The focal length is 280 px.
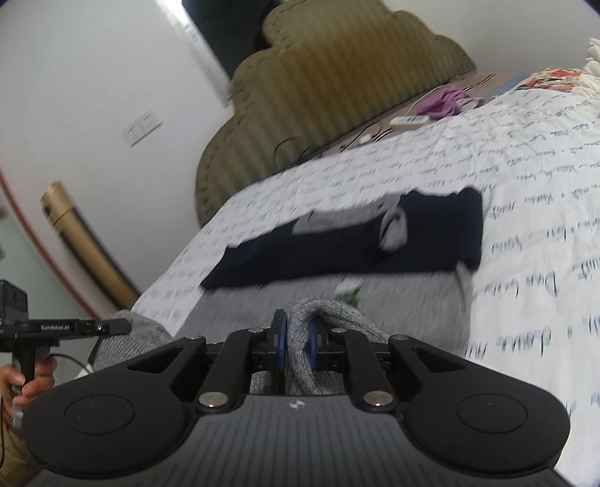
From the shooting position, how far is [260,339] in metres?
0.096

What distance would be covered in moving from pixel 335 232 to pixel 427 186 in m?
0.182

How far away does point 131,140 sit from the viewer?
3.280 ft

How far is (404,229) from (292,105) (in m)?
1.037

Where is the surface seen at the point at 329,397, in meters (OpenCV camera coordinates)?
(0.007, 0.033, 0.058)

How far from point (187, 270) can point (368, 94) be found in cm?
121.9

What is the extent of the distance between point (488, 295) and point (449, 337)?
0.204ft

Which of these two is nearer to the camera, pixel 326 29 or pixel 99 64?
pixel 99 64

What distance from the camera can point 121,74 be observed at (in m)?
0.889

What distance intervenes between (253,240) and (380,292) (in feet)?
1.145

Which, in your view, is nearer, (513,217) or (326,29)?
(513,217)

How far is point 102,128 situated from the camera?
933 millimetres

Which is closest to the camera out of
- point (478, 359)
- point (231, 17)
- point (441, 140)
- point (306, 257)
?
point (478, 359)

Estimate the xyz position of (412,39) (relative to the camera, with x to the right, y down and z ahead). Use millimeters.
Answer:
(701, -1289, 1245)

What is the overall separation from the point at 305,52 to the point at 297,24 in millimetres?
168

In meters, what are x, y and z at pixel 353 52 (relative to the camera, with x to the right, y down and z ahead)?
(0.287, -1.019, 1.162)

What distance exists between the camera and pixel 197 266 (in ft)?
2.162

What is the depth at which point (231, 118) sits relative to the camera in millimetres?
1097

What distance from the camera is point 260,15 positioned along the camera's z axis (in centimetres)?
109.1

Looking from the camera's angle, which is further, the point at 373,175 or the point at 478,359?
the point at 373,175

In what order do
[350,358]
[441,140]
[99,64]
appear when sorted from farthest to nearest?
[99,64] → [441,140] → [350,358]

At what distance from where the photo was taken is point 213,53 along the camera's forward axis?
42.20 inches

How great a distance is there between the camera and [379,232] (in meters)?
0.338
